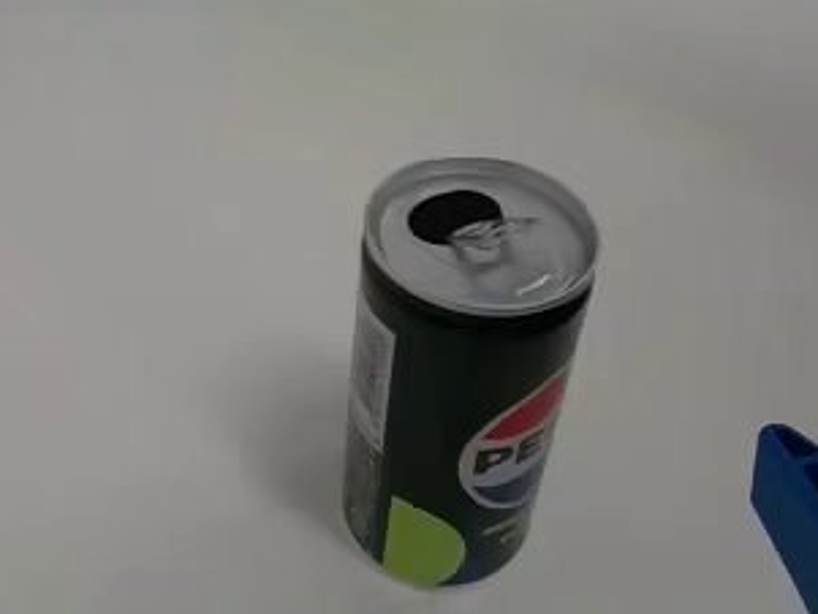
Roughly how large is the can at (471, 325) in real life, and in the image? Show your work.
Real size: about 11.0 cm
Edge pixels: (451, 585), (485, 162)
Size in pixels = sqrt((485 - 451)^2 + (585 - 162)^2) = 424 px
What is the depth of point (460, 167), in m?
0.255
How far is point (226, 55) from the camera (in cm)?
48.5
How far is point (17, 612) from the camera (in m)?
0.266
